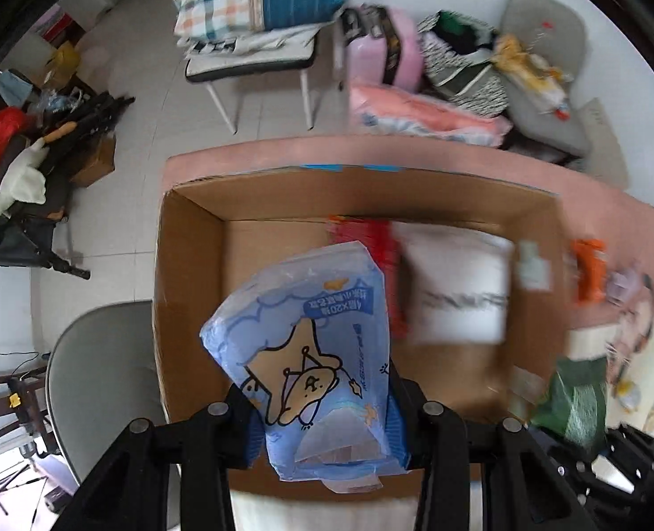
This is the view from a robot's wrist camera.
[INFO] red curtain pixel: Not in this picture.
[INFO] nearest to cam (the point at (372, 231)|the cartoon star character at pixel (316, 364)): The cartoon star character at pixel (316, 364).
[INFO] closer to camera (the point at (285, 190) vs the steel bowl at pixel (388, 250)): Not in view.
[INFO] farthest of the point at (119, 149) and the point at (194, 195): The point at (119, 149).
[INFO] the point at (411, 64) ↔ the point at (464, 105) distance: 210 mm.
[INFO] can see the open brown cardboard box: True.
